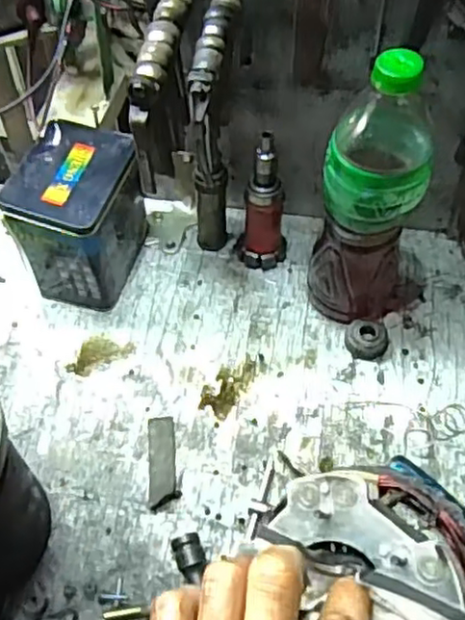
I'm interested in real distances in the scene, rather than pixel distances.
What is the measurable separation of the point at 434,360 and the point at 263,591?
39.5cm

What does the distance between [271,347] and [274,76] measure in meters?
0.248

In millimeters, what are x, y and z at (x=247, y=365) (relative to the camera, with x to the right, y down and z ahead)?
(13, 52, 628)

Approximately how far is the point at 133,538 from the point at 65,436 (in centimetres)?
11.2

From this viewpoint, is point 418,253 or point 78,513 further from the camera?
point 418,253

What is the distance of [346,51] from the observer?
54.8cm

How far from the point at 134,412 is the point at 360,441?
0.659 ft

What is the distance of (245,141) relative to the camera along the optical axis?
64.9 cm

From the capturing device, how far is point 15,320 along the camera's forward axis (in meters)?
0.659

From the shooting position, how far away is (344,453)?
0.579m

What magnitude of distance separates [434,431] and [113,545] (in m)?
0.290

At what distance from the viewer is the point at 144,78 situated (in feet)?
1.516

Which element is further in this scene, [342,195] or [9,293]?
[9,293]

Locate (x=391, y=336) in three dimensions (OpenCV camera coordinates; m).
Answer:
(0.149, 0.025, 0.644)

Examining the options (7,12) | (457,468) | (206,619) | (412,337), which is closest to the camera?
(206,619)

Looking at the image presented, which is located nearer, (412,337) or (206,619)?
(206,619)

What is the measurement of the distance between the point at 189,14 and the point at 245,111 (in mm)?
113

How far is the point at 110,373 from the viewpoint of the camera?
2.046ft

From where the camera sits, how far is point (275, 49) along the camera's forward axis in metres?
0.560

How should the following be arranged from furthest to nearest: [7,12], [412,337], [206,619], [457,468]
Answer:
[412,337]
[457,468]
[7,12]
[206,619]

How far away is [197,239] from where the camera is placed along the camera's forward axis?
0.710m

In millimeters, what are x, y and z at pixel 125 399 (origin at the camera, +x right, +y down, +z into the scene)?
(-100, 83, 607)

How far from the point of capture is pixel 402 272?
2.244 feet
